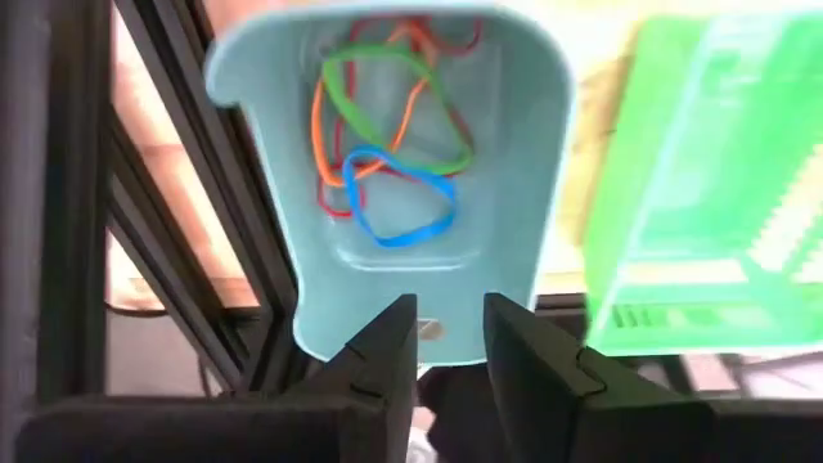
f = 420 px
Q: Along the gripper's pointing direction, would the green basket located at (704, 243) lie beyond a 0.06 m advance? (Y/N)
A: Y
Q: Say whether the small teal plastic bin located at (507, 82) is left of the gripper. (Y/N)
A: N
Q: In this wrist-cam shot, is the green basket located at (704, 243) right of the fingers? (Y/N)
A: Y
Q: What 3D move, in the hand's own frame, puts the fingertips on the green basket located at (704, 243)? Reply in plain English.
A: The TCP reaches the green basket located at (704, 243) after a tool-frame translation of 14.8 cm to the right, 2.6 cm down and 11.6 cm forward.
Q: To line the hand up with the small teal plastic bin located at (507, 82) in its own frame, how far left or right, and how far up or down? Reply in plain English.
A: The alignment correction needed for the small teal plastic bin located at (507, 82) in the end effector's frame is 2.6 cm to the right and 5.6 cm up.
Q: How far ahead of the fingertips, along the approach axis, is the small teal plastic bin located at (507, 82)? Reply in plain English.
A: In the gripper's forward direction, the gap from the tips to the small teal plastic bin located at (507, 82) measures 8.0 cm.
